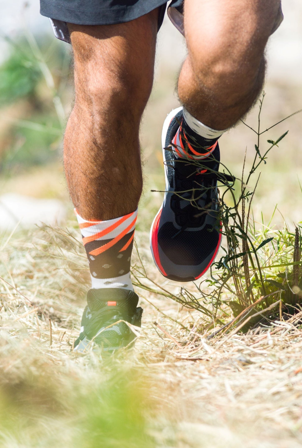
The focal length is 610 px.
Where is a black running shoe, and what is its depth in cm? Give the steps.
Position in the image: (186, 209)
Endpoints: (181, 107), (186, 281)
Span in the image = sqrt((186 - 181)^2 + (281 - 107)^2) = 174 px
Real span ≈ 30.6 cm
Distance from the camera = focal length * real span / span in the image = 610 * 30.6 / 174 = 107.3 cm
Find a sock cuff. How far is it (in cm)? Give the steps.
Position in the image: (106, 226)
Endpoints: (80, 230), (135, 223)
Span in the image = sqrt((135 - 80)^2 + (230 - 223)^2) = 55 px
Real span ≈ 8.9 cm
Distance from the camera = focal length * real span / span in the image = 610 * 8.9 / 55 = 98.7 cm
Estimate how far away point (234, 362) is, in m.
0.81
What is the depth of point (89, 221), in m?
0.97
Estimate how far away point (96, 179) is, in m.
0.95
